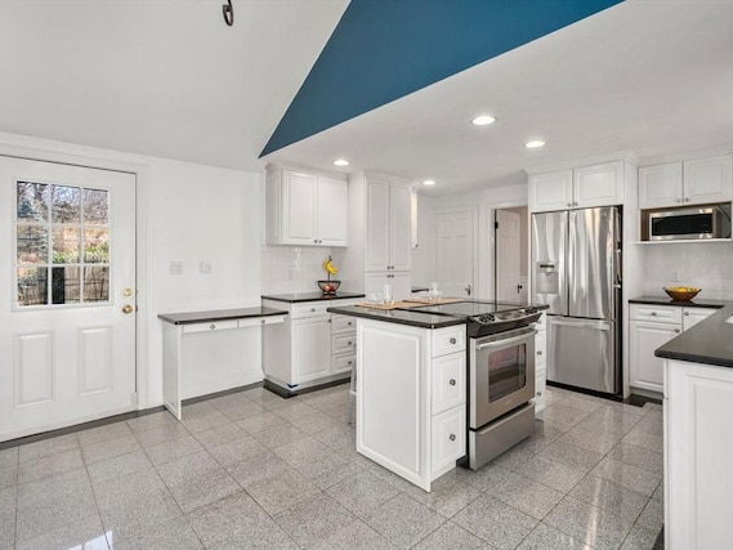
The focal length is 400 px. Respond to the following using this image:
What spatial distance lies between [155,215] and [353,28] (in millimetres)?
2342

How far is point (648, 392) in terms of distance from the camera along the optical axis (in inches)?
149

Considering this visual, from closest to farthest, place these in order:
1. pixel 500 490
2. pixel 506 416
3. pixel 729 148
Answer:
pixel 500 490
pixel 506 416
pixel 729 148

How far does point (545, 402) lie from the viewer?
140 inches

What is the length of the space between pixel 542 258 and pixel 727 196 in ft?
5.29

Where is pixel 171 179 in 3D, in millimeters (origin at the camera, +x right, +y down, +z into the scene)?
(-1801, -884, 3749)

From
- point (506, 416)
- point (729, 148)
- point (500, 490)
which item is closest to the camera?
point (500, 490)

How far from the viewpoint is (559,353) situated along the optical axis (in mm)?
4116

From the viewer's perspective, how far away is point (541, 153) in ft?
12.2

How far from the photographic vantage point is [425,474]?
89.5 inches

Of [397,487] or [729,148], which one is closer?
[397,487]

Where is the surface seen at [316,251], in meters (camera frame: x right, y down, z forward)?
(-0.59, -0.28, 4.78)

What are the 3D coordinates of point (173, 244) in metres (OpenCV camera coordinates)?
(-1.80, -0.29, 3.77)

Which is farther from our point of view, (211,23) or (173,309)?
(173,309)

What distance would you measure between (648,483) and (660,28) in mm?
2408

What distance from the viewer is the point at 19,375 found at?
309 cm

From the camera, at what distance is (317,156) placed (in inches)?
152

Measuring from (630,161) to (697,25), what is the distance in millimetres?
2256

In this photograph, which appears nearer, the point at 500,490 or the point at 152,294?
the point at 500,490

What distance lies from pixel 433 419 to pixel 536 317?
1.16 meters

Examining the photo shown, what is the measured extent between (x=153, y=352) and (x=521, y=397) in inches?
124

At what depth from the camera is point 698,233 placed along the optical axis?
3.64 m

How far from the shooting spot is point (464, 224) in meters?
5.74
